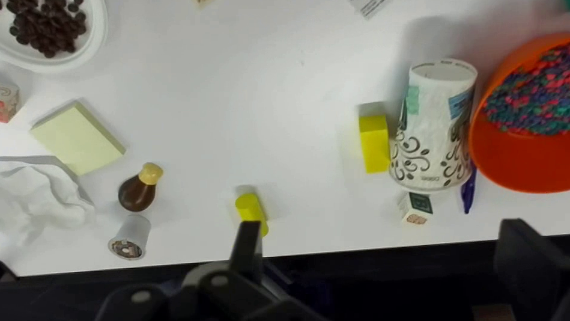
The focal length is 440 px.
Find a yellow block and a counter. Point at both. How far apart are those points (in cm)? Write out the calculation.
Yellow block: at (374, 146), depth ~ 47.9 cm
Counter: at (272, 108), depth ~ 48.4 cm
Difference across the image ~ 11.9 cm
Depth difference = 48.4 - 47.9 = 0.5 cm
Straight-line distance = sqrt(difference across the image**2 + depth difference**2) = sqrt(11.9**2 + 0.5**2) = 11.9 cm
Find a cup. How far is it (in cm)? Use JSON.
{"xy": [432, 132], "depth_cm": 41.1}
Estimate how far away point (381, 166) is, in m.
0.498
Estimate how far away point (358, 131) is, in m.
0.502
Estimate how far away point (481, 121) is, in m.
0.453
